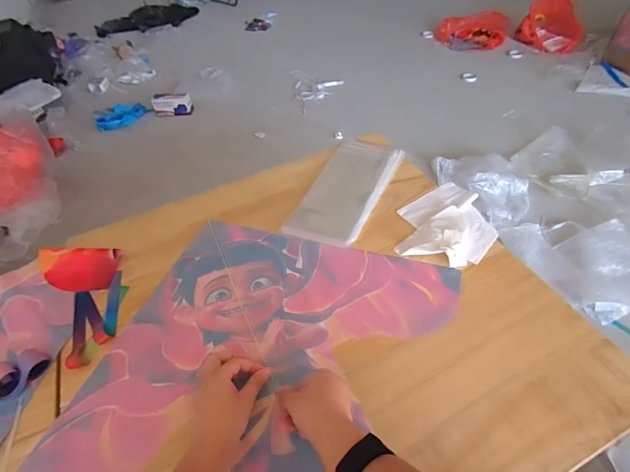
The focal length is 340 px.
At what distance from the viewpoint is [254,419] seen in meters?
0.461

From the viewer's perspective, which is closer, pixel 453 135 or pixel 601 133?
pixel 601 133

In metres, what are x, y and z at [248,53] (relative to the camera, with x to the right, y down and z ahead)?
(-0.444, -1.235, 2.415)

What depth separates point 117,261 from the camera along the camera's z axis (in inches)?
26.87

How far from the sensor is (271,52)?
2.386 m

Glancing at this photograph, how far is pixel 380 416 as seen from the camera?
1.475ft

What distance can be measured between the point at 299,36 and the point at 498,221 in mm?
2096

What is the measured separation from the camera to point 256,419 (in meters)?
0.462

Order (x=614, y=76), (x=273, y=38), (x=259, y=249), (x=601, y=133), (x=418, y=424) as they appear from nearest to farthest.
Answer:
(x=418, y=424) < (x=259, y=249) < (x=601, y=133) < (x=614, y=76) < (x=273, y=38)

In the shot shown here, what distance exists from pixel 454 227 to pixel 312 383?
404mm

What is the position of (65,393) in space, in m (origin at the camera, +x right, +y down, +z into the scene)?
(-0.377, 0.240, 0.517)

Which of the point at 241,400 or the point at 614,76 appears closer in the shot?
the point at 241,400

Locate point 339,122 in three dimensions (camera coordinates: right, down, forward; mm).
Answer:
(141, -615, 1885)

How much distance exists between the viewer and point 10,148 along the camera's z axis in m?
1.461

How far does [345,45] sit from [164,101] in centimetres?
125.7

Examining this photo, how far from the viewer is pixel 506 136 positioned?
62.23 inches

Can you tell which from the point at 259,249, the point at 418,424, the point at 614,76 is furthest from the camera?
the point at 614,76

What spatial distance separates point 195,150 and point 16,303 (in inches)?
45.66

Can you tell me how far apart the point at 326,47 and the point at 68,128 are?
1663 millimetres

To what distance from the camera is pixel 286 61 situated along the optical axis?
2.288m

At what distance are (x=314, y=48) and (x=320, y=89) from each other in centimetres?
50.3

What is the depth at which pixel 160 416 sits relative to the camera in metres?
0.483

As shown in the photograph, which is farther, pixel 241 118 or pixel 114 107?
pixel 114 107
